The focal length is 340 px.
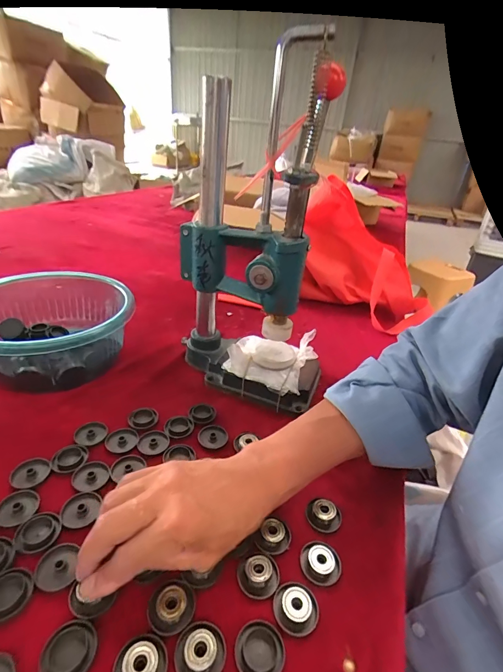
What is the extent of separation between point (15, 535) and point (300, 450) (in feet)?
0.81

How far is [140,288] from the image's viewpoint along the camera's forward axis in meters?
0.72

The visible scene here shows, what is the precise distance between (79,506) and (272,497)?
0.562ft

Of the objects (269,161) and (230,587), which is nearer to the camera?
(230,587)

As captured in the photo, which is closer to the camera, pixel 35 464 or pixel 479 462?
pixel 479 462

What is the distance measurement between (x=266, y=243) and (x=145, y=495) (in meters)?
0.28

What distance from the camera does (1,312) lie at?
50.6 centimetres

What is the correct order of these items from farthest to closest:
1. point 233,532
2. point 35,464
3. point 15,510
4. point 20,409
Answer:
point 20,409 → point 35,464 → point 15,510 → point 233,532

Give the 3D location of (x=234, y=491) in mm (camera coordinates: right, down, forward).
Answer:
(-13, 119, 264)

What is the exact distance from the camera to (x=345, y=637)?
0.25 metres

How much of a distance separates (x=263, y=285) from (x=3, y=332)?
375 millimetres

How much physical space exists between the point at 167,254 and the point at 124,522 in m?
0.81

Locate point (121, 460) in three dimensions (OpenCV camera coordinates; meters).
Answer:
(-0.134, 0.128, 0.351)

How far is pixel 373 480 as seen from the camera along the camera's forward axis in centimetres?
36.3

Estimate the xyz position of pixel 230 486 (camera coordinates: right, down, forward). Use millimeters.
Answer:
(-16, 117, 266)

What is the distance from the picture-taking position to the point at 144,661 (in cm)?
21.7

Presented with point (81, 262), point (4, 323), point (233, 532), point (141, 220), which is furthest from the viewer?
point (141, 220)

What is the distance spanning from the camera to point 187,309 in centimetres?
65.1

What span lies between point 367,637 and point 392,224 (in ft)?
6.45

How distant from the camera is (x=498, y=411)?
0.28 m

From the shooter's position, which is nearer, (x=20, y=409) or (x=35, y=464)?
(x=35, y=464)

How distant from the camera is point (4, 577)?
255mm

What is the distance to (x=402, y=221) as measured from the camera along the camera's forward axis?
1.89 m
